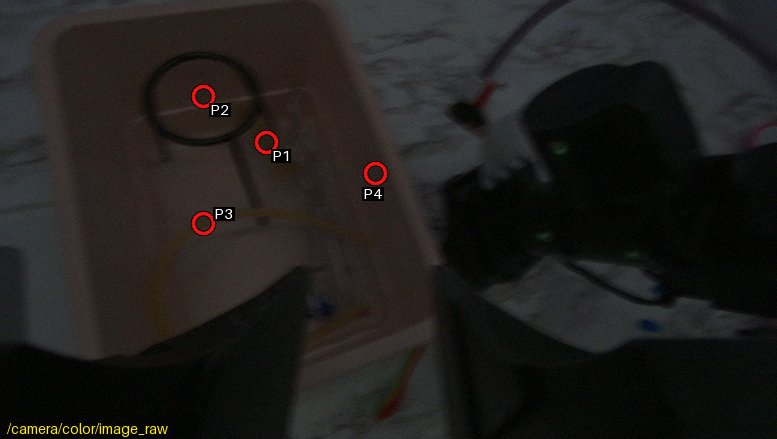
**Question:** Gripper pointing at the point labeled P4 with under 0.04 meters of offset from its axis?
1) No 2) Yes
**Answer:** 1) No

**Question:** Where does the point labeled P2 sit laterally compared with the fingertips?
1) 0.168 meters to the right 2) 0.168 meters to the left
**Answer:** 2) 0.168 meters to the left

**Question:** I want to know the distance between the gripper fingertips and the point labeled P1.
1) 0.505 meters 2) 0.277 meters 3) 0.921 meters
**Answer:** 2) 0.277 meters

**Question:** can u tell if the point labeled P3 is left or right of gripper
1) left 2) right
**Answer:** 1) left

